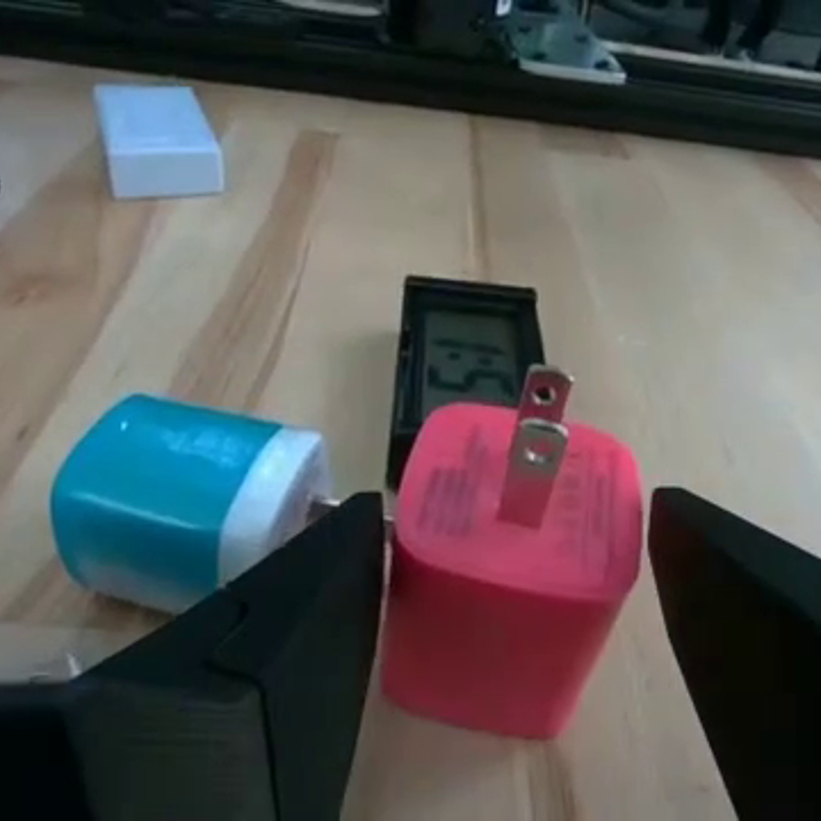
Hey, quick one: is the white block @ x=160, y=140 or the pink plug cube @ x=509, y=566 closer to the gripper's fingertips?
pink plug cube
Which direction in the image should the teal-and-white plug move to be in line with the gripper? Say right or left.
right
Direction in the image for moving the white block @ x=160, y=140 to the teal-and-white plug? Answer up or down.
down
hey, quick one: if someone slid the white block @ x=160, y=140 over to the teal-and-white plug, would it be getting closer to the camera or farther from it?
closer
